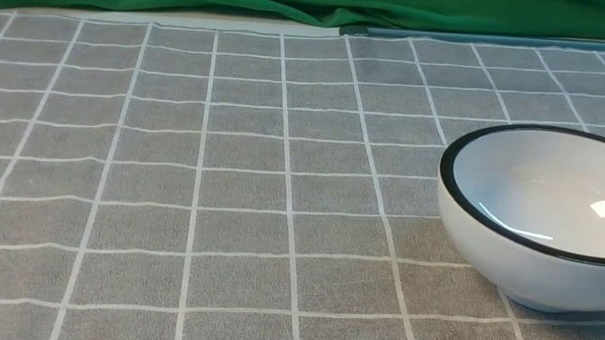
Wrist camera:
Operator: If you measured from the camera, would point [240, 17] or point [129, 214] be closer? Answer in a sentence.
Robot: Pretty sure it's point [129, 214].
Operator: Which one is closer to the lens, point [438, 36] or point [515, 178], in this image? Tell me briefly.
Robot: Point [515, 178].
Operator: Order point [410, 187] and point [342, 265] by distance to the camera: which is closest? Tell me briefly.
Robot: Point [342, 265], I think.
